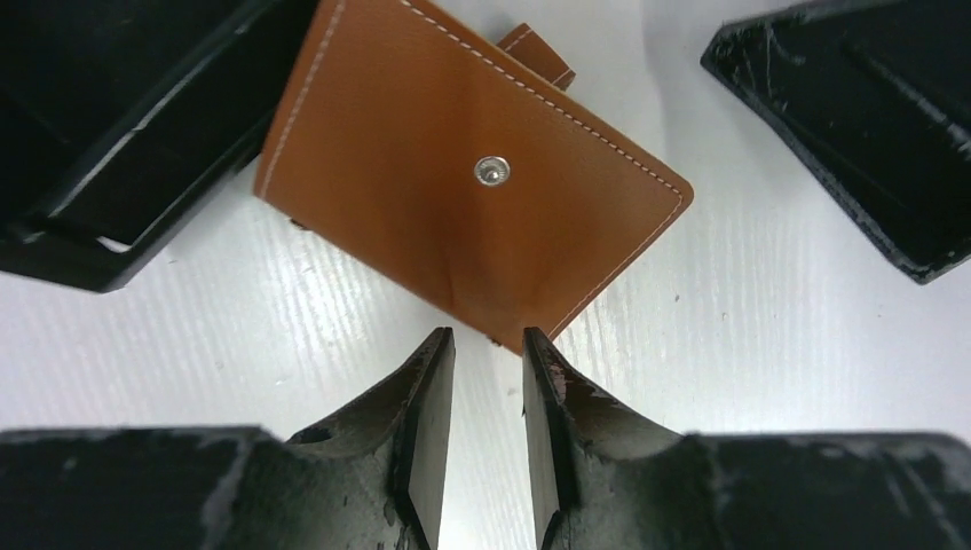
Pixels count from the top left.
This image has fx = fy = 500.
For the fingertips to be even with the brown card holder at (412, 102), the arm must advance 2 cm.
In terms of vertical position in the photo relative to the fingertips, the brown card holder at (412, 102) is further up.
